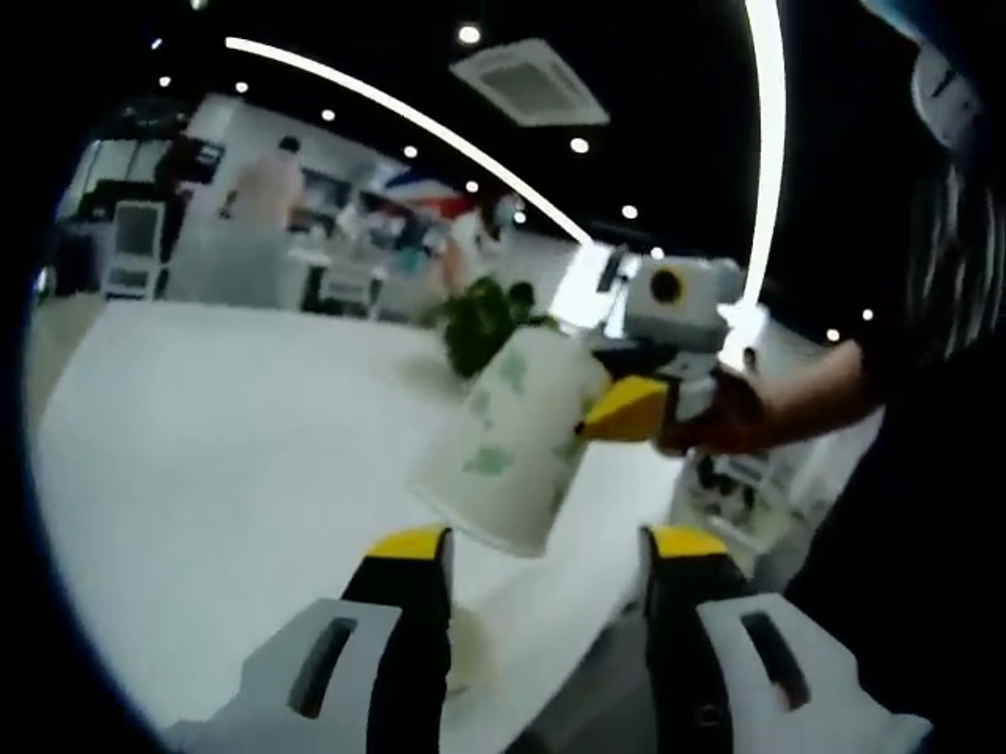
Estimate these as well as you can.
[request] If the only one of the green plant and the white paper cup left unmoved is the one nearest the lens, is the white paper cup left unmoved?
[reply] yes
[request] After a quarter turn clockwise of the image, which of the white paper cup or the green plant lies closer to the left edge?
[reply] the white paper cup
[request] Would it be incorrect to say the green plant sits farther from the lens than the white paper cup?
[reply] no
